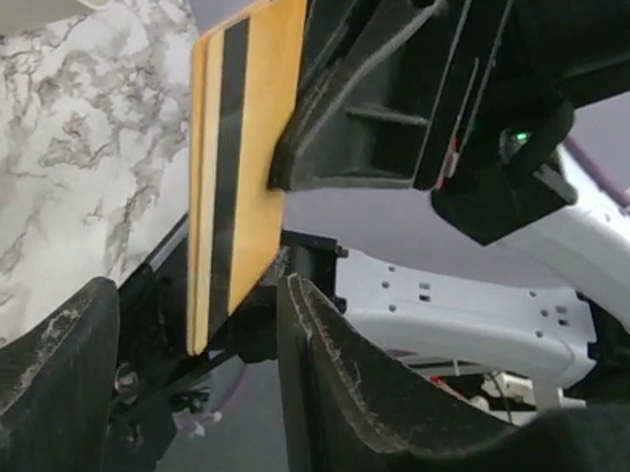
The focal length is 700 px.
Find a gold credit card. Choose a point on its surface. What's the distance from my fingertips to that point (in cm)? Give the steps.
Where the fingertips would meet: at (200, 293), depth ≈ 14.9 cm
Gold credit card: at (248, 53), depth ≈ 15.9 cm
Ahead = object depth - fingertip depth = 15.9 - 14.9 = 1.0 cm
Right of the fingertips ≈ 1.1 cm
Down from the fingertips ≈ -5.4 cm
Distance = sqrt(ahead^2 + right^2 + down^2) = sqrt(1.0^2 + 1.1^2 + (-5.4)^2) = 5.6 cm
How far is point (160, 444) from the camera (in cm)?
53.8
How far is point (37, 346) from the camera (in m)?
0.101
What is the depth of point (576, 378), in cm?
49.6
